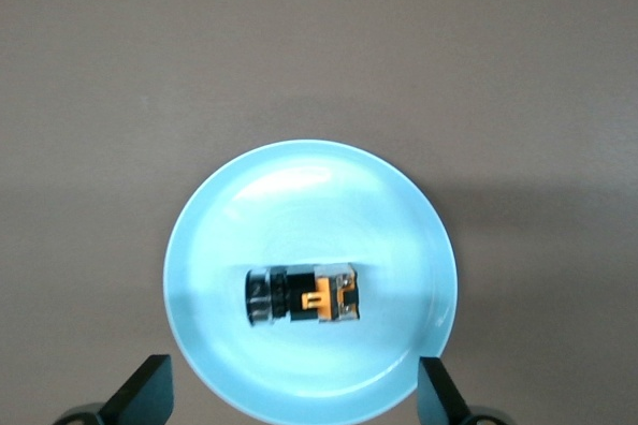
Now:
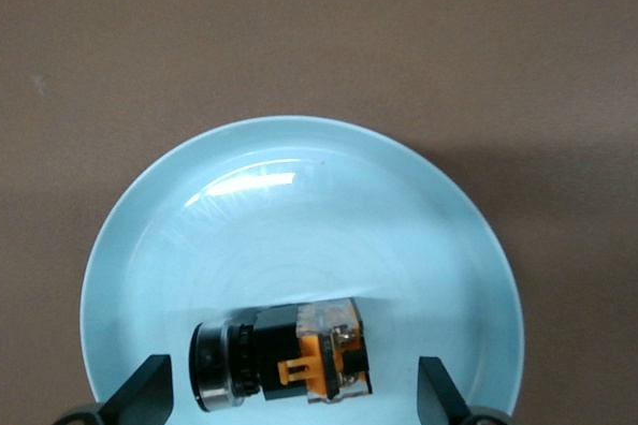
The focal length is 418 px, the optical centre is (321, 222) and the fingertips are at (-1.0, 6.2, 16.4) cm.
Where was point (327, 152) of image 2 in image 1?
[341, 166]
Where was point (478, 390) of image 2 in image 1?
[424, 333]
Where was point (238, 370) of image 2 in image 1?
[276, 299]
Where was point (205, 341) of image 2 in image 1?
[255, 280]
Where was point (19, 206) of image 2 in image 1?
[123, 188]
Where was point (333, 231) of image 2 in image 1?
[341, 218]
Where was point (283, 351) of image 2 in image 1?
[305, 288]
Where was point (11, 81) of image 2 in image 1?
[125, 97]
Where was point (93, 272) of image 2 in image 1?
[176, 234]
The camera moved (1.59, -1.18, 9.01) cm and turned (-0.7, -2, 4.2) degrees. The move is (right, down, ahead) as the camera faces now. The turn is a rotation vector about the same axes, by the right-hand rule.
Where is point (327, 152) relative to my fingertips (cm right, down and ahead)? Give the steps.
Same point in image 1: (341, 166)
Lens distortion: small
Without the rotation = (341, 166) rotated by (0.7, 2, -4.2) degrees = (351, 159)
Disparity in x = 351 - 327 = 24 px
Pixels from centre = 351 - 321 = 30 px
Depth = (focal length * move right - pixels from centre * move ahead) / disparity = (418 * 1.59 - 30 * 9.01) / 24 = (664.62 - 270.3) / 24 = 394.32 / 24 = 16.4 cm
Right of the camera = (x - centre x) * depth / focal length = (327 - 321) * 16.4 / 418 = 0.2 cm
Down from the camera = (y - centre y) * depth / focal length = (152 - 222) * 16.4 / 418 = -2.7 cm
Offset = (right, down, depth) - fingertips = (0.2, -2.7, 16.4) - (-1.0, 6.2, 16.4) = (1.2, -8.9, 0.0) cm
Is that point where the fingertips would close? no
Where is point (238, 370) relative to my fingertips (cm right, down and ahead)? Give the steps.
Same point in image 1: (276, 299)
Lens distortion: small
Without the rotation = (276, 299) rotated by (0.7, 2, -4.2) degrees = (296, 296)
Disparity in y = 296 - 370 = -74 px
Pixels from centre = 296 - 222 = 74 px
Depth = (focal length * move down - pixels from centre * move ahead) / disparity = (418 * (-1.18) - 74 * 9.01) / (-74) = (-493.24 - 666.74) / (-74) = -1159.98 / (-74) = 15.7 cm
Right of the camera = (x - centre x) * depth / focal length = (238 - 321) * 15.7 / 418 = -3.1 cm
Down from the camera = (y - centre y) * depth / focal length = (370 - 222) * 15.7 / 418 = 5.6 cm
Offset = (right, down, depth) - fingertips = (-3.1, 5.6, 15.7) - (-1.0, 6.2, 16.4) = (-2.1, -0.6, -0.7) cm
Is that point where the fingertips would close? maybe
